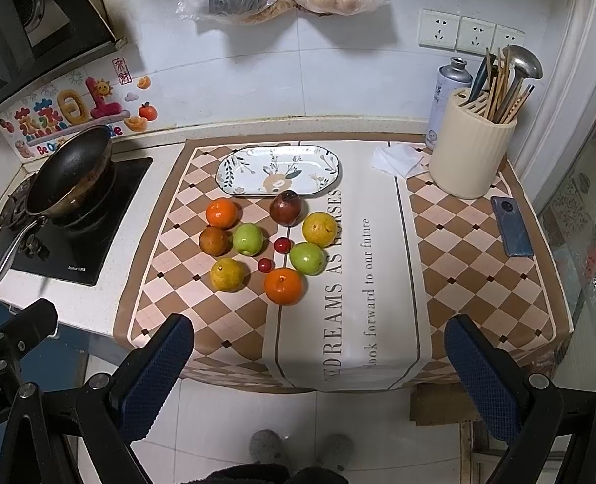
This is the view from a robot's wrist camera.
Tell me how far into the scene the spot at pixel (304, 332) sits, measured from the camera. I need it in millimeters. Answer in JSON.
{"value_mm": 478}

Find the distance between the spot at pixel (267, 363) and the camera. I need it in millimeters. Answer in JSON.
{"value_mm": 472}

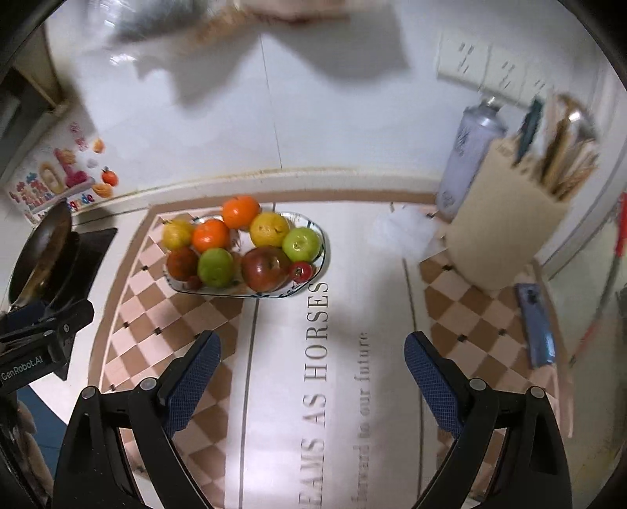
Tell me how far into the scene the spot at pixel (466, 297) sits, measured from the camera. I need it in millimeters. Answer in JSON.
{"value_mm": 331}

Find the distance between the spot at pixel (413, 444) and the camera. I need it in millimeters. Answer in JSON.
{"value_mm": 225}

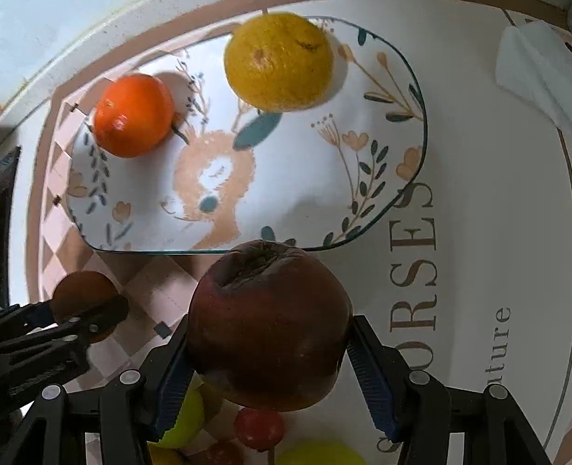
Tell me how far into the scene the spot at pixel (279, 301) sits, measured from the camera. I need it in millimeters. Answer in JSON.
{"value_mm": 87}

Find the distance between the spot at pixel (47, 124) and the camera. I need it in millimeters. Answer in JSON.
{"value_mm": 281}

